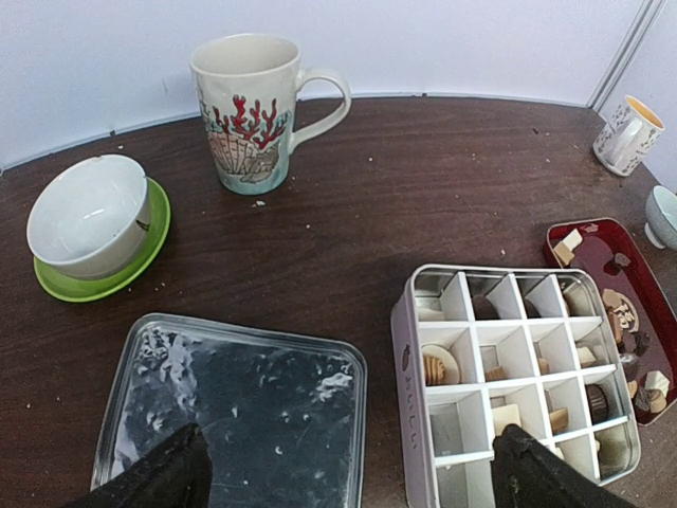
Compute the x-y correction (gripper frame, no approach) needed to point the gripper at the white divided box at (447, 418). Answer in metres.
Aligning the claw with the white divided box at (447, 418) in gripper coordinates takes 0.074 metres to the right and 0.121 metres down.
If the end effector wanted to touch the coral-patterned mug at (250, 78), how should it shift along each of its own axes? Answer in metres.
It's 0.074 metres to the left, 0.115 metres up and 0.200 metres forward in the gripper's frame.
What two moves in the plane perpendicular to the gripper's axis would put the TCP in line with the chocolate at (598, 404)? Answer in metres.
The sideways and vertical offset from the gripper's axis to the chocolate at (598, 404) is 0.211 metres to the right and 0.119 metres down.
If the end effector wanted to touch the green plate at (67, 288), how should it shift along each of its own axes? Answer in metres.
Using the gripper's own axes, the move from the fingertips to the green plate at (67, 288) is 0.248 metres to the left, 0.033 metres down and 0.148 metres forward.
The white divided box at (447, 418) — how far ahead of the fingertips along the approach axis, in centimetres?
11.4 centimetres.
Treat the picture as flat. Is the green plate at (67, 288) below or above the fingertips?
The green plate at (67, 288) appears above the fingertips in the picture.
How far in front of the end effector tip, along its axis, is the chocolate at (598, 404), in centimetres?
Still 10.5 centimetres.
